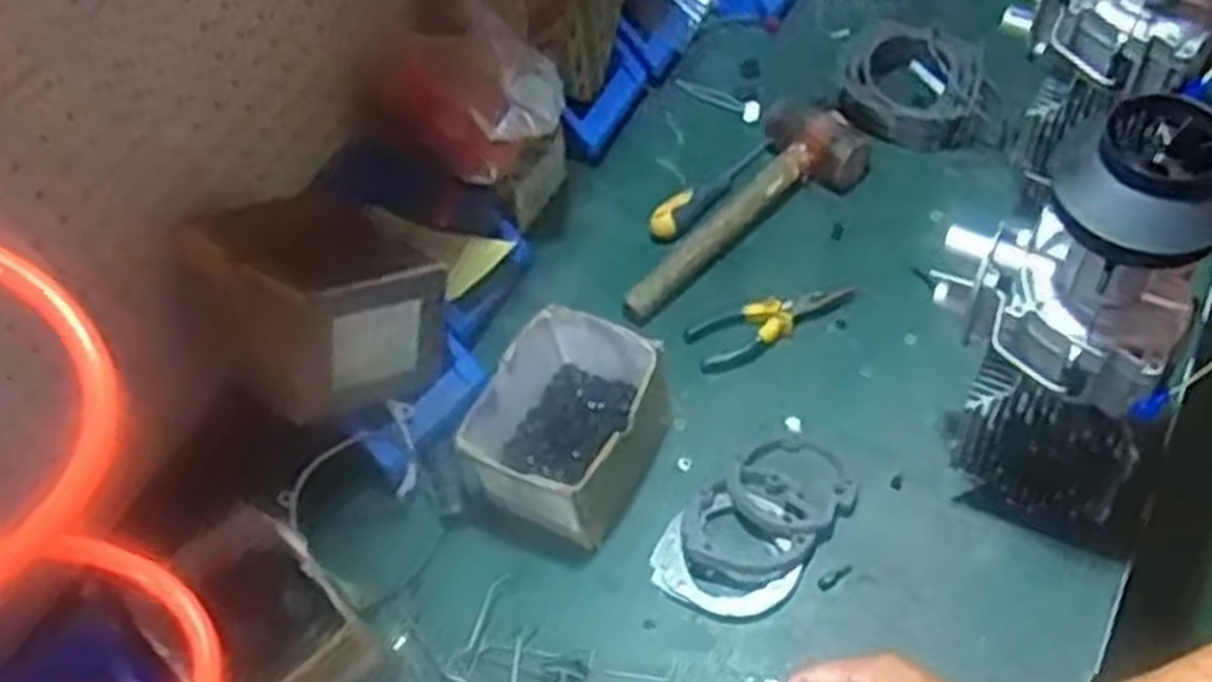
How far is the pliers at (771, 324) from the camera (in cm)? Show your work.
Opposite edges: (700, 362), (859, 291)
Physical span parallel to the image plane ~ 15.3 cm
Span in the image = sqrt((859 - 700)**2 + (362 - 291)**2) = 174 px
Focal length ~ 1060 px
Depth = focal length * physical span / span in the image = 1060 * 15.3 / 174 = 93.2 cm
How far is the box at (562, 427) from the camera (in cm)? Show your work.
Opposite edges: (623, 325), (516, 519)
Physical span parallel to the image plane ~ 17.4 cm
Span in the image = sqrt((623 - 516)**2 + (519 - 325)**2) = 222 px
Depth = focal length * physical span / span in the image = 1060 * 17.4 / 222 = 83.1 cm
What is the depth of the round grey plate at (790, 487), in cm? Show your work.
Opposite edges: (723, 486), (857, 487)
Physical span parallel to the image plane ~ 10.8 cm
Span in the image = sqrt((857 - 723)**2 + (487 - 486)**2) = 134 px
Depth = focal length * physical span / span in the image = 1060 * 10.8 / 134 = 85.4 cm
